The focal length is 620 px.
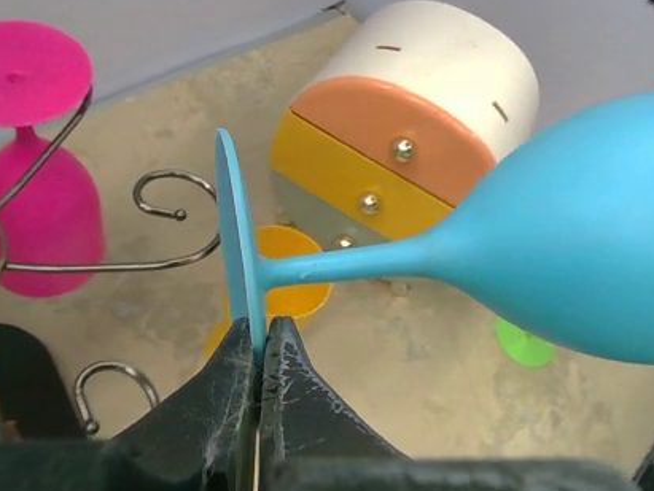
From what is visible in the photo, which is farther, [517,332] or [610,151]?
[517,332]

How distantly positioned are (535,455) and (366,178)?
1.821ft

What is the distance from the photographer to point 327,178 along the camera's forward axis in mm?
607

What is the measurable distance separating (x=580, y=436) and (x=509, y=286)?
0.607 meters

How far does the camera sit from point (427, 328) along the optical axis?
2.304 feet

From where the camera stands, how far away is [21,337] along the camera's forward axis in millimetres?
543

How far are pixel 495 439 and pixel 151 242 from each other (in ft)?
1.362

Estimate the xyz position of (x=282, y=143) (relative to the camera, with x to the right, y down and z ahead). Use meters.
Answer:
(-0.044, -0.100, 0.602)

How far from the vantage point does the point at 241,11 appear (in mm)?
836

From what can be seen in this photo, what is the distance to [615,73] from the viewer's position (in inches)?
30.64

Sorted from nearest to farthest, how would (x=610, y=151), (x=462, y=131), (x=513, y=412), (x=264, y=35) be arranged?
(x=610, y=151) → (x=462, y=131) → (x=513, y=412) → (x=264, y=35)

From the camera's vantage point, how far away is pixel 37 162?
0.290m

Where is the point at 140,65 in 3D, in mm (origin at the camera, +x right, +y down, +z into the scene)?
(-237, -228, 768)

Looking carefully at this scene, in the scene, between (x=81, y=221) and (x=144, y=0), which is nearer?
(x=81, y=221)

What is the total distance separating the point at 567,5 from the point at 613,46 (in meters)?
0.077

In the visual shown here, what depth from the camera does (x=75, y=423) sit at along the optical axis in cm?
52.2

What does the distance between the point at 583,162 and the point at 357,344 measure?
525 millimetres

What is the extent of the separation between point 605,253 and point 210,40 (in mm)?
773

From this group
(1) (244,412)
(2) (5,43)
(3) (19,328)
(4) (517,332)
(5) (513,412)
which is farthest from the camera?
(4) (517,332)

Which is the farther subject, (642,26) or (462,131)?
(642,26)

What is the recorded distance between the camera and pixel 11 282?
39.6cm

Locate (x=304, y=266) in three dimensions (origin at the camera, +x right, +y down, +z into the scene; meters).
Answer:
(-0.006, 0.005, 0.152)

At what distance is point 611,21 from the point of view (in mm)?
752
